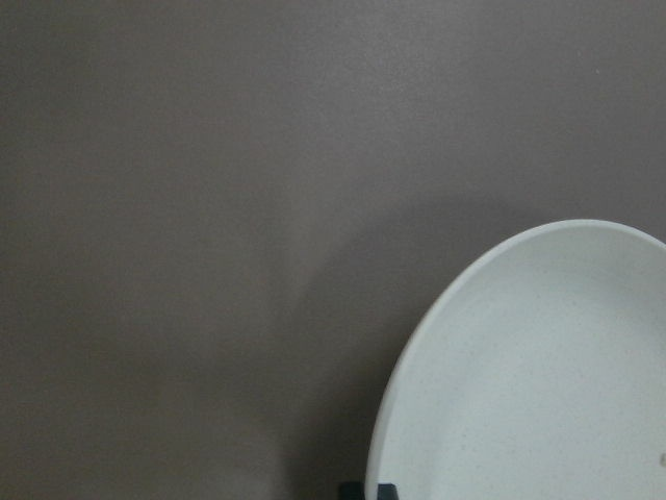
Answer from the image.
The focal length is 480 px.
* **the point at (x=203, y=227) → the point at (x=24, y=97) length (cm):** 8
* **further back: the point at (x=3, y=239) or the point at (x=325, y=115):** point at (x=325, y=115)
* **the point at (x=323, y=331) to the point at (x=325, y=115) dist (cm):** 9
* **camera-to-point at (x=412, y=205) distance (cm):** 21
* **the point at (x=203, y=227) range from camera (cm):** 19
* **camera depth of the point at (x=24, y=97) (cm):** 18
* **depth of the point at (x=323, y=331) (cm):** 19
